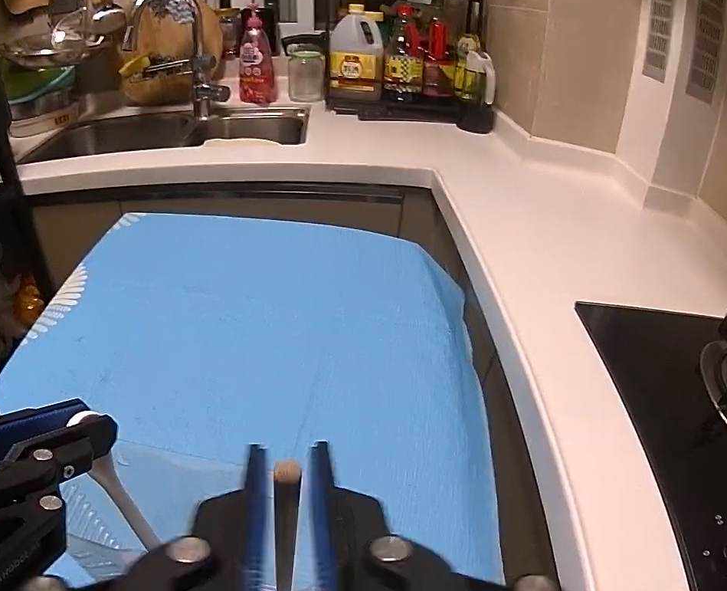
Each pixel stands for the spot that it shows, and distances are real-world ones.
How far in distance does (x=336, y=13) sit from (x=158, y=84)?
1.681 ft

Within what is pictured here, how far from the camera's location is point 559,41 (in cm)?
77.9

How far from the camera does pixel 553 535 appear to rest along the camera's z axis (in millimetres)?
314

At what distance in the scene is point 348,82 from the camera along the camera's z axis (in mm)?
1093

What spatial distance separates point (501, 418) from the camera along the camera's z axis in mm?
498

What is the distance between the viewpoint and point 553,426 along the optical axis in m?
0.365

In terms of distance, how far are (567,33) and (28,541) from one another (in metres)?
1.034

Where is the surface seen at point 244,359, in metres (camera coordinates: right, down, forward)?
(-0.121, 0.065, 0.465)

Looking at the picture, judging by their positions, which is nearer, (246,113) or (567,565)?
(567,565)

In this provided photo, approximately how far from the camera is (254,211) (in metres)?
0.842

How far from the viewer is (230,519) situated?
0.081 metres

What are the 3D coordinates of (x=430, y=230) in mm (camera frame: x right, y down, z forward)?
(129, -123, 878)

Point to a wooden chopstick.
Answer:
[284,526]

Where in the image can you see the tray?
[103,526]

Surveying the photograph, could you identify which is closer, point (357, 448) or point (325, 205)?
point (357, 448)

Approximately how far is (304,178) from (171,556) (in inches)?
31.31

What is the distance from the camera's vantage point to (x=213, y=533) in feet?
0.249

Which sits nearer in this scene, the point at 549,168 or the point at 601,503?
the point at 601,503

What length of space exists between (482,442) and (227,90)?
1.079 m
